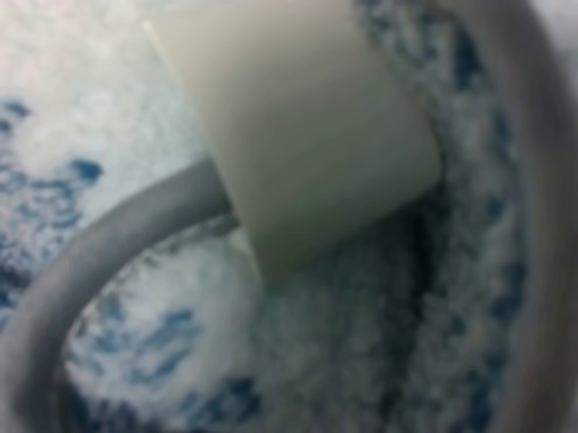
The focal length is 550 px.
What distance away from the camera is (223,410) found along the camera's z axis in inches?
2.96

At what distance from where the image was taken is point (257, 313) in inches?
2.83

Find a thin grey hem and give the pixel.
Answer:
[109, 244]

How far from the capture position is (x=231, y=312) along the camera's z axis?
0.233 feet
